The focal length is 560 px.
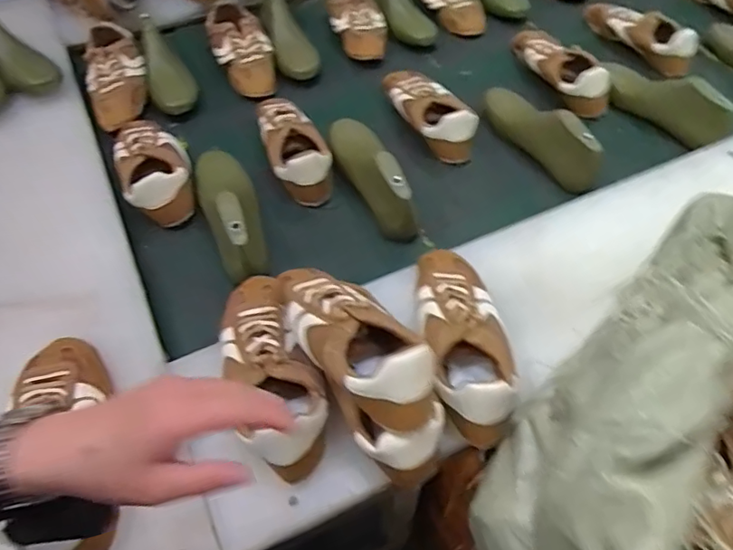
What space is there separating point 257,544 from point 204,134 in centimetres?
71.7

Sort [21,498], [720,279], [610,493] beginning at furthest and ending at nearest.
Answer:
[720,279] → [610,493] → [21,498]

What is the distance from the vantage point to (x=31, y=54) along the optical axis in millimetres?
982

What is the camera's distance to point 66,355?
643mm

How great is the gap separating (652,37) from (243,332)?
1.028 meters

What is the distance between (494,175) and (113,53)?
0.721m

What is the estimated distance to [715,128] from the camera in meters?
0.966

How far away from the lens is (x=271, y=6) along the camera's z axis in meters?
1.145

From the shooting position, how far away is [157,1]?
3.751ft

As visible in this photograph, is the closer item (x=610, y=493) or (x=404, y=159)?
(x=610, y=493)

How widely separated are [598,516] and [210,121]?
889 millimetres

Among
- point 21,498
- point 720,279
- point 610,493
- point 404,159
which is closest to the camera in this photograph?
point 21,498

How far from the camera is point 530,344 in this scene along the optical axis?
2.506 ft

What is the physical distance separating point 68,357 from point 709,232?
70.0 cm

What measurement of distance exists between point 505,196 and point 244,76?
1.814ft

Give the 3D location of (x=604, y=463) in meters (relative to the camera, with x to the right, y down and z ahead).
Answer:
(0.173, 0.138, 0.407)

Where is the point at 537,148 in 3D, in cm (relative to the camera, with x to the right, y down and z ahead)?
(28.5, -21.0, 92.6)

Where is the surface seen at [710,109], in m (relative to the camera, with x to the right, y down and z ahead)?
(0.588, -0.284, 0.953)

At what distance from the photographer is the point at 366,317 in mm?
574

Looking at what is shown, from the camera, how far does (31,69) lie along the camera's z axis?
0.956m

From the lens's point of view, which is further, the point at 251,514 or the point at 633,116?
the point at 633,116

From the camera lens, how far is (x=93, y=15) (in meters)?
1.099

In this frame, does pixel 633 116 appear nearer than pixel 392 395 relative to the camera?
No
